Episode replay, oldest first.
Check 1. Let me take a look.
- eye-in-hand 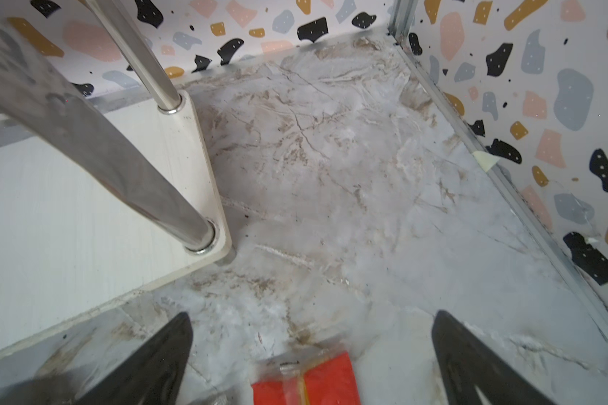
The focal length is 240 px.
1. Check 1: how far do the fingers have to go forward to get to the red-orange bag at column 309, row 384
48 mm
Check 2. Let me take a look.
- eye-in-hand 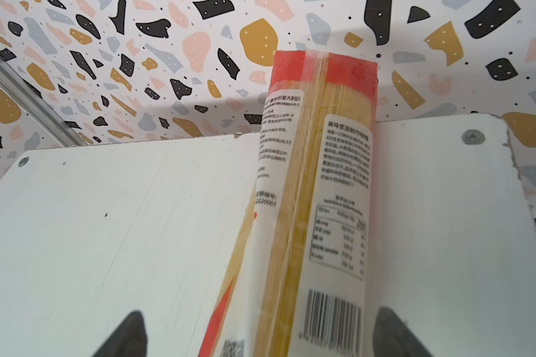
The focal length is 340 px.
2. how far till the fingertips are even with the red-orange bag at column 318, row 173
105 mm
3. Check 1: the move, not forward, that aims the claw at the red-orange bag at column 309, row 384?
4 mm to the left, then 136 mm down
